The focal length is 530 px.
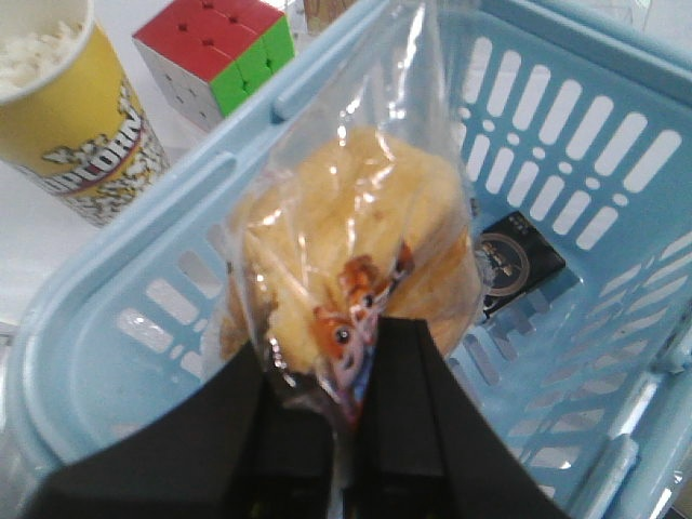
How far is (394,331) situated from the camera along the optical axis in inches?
4.28

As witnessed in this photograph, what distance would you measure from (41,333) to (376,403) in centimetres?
17.9

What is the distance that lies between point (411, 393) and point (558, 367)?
0.290 metres

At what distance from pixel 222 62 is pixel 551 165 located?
251 millimetres

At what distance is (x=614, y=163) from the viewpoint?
311mm

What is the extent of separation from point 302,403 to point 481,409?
300 millimetres

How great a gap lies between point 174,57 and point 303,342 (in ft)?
1.234

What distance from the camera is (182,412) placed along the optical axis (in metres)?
0.078

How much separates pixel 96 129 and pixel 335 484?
1.067 feet

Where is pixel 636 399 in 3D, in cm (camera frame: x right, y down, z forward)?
(10.8, 6.1, 20.0)

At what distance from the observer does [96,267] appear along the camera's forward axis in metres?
0.228

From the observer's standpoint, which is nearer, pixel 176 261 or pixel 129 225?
pixel 129 225

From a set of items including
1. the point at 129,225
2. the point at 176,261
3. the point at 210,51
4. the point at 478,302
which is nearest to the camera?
the point at 478,302

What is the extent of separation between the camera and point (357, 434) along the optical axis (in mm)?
92

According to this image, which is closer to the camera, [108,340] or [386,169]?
[386,169]

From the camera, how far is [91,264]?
0.744 ft

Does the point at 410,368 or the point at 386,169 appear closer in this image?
the point at 410,368

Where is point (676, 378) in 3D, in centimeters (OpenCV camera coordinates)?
(11.9, 5.2, 19.3)

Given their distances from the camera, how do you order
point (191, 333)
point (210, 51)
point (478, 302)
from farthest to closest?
point (210, 51) > point (191, 333) > point (478, 302)

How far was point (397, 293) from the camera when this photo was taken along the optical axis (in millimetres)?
122

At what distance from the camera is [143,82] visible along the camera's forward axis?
511mm

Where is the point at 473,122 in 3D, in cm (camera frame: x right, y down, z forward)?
(8.7, -7.8, 36.8)

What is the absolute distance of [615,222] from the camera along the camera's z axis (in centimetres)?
33.9
